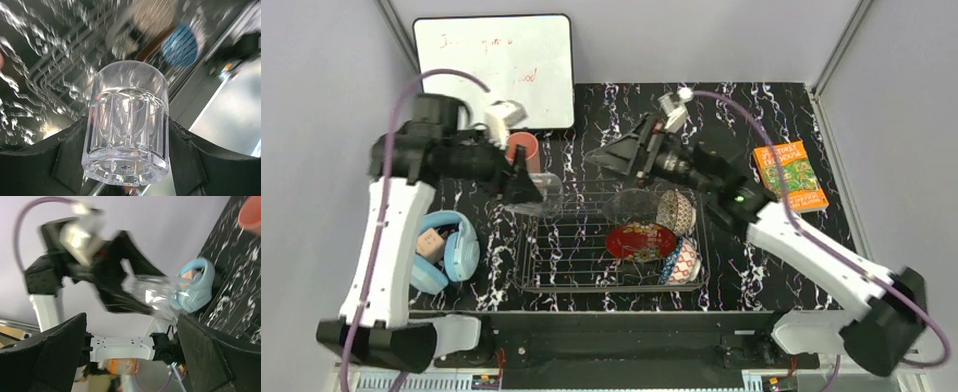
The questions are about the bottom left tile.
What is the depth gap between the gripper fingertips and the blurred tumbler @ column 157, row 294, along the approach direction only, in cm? 8 cm
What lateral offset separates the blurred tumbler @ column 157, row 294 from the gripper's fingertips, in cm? right: 4 cm
